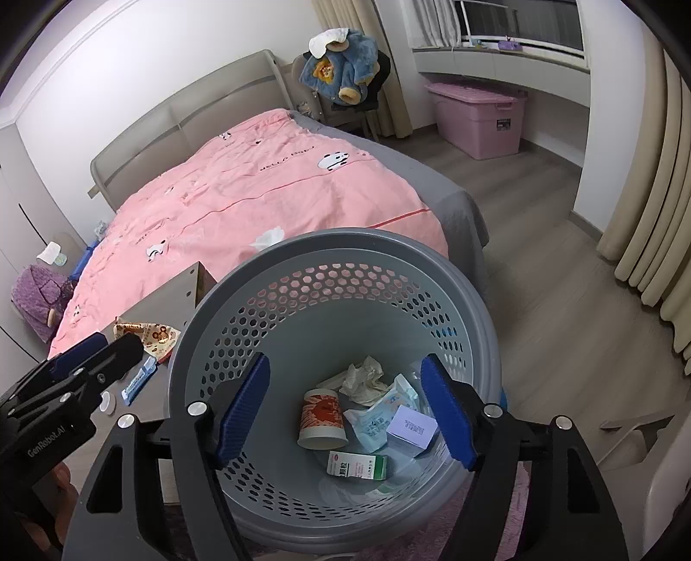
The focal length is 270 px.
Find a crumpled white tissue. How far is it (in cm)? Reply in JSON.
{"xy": [365, 380], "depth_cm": 36.7}
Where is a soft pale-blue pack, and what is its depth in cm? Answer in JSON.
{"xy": [380, 417], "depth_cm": 33.5}
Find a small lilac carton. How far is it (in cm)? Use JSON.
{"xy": [410, 430], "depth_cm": 21.8}
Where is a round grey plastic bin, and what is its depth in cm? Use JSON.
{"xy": [242, 302], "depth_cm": 26.4}
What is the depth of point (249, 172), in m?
0.777
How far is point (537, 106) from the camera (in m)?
1.114
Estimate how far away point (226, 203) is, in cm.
56.8
